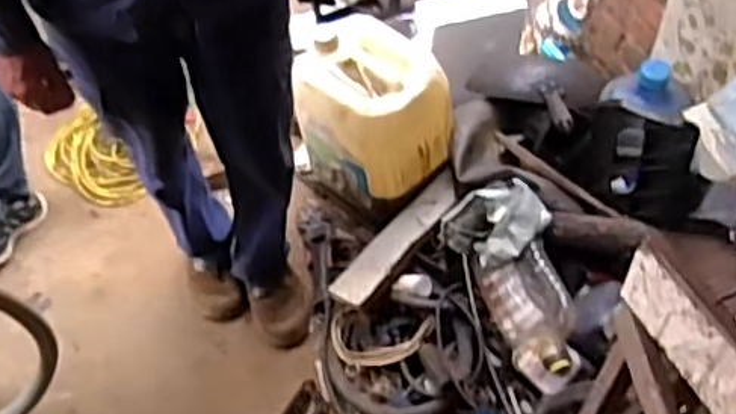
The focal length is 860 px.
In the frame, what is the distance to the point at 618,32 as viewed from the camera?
1860 millimetres

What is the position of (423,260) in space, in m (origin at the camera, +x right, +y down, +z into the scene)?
(0.107, 0.102, 1.648)

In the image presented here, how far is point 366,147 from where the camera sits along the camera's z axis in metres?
1.603

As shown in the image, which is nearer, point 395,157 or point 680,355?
point 680,355

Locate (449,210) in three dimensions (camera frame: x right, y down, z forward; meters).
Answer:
(0.156, 0.006, 1.645)

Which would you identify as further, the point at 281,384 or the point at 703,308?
the point at 281,384

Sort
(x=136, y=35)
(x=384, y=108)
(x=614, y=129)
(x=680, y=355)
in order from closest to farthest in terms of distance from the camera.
(x=614, y=129) < (x=680, y=355) < (x=136, y=35) < (x=384, y=108)

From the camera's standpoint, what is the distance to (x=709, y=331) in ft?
2.527

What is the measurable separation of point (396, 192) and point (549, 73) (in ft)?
1.281

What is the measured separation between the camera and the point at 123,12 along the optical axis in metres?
1.033

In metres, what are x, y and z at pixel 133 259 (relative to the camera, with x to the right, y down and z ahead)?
(-0.504, 0.111, 1.847)

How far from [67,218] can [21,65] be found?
106.8 cm

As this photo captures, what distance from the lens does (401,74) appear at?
158.1 centimetres

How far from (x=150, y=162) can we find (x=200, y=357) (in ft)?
1.565

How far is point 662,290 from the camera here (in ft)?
2.678

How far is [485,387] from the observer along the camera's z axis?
1.532m

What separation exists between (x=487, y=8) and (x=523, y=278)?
2.225 ft

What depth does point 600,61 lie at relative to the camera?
197.7 centimetres

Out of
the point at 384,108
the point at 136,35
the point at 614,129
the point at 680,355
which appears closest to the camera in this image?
the point at 614,129

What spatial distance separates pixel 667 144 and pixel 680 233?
112 millimetres

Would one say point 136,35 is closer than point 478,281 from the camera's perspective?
Yes

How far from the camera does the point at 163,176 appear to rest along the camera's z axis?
1362 mm

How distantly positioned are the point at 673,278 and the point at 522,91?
3.192 feet
